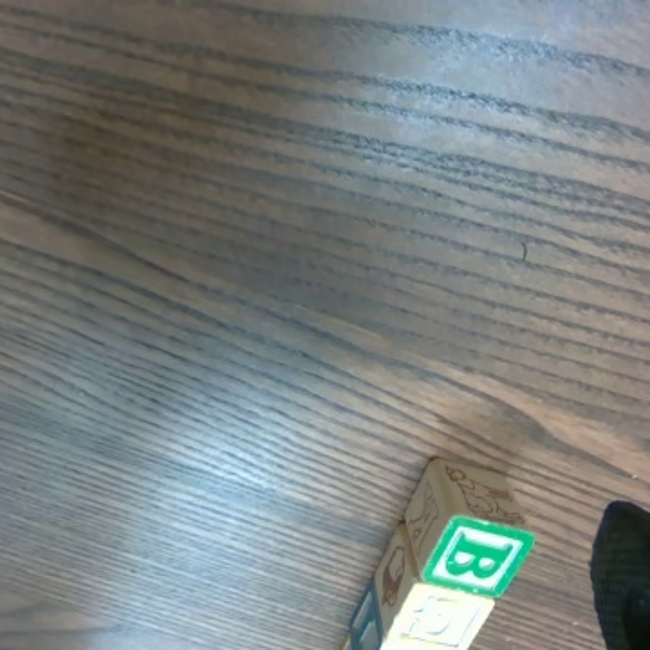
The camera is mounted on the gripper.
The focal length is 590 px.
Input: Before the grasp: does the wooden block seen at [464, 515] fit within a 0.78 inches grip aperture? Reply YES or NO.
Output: NO
